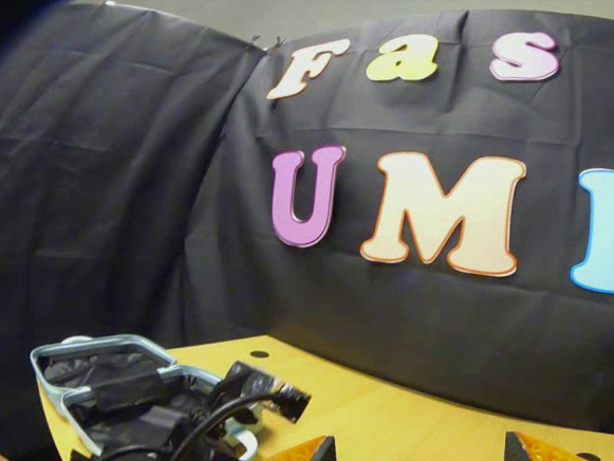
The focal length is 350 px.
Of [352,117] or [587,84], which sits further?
[352,117]

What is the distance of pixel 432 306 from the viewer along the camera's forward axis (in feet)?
2.338

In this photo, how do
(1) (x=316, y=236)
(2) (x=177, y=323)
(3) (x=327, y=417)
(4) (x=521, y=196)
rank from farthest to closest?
1. (2) (x=177, y=323)
2. (1) (x=316, y=236)
3. (4) (x=521, y=196)
4. (3) (x=327, y=417)

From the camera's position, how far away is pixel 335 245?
89.3 centimetres

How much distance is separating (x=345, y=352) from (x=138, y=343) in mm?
546

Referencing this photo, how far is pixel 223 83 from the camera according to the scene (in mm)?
1291

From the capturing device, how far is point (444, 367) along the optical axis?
26.26 inches

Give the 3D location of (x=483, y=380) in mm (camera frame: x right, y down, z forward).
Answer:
(377, 376, 602)

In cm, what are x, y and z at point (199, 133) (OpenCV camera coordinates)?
(-44.1, -42.6, 122.0)

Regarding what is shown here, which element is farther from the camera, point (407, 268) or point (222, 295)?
point (222, 295)

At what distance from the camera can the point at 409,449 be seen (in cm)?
44.3

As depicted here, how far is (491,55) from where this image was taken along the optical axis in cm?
77.0

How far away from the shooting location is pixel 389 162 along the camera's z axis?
0.848 metres

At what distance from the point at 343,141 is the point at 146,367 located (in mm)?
809

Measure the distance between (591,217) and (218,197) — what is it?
115.4 centimetres

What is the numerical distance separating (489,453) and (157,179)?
4.220 feet

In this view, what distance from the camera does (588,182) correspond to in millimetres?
550
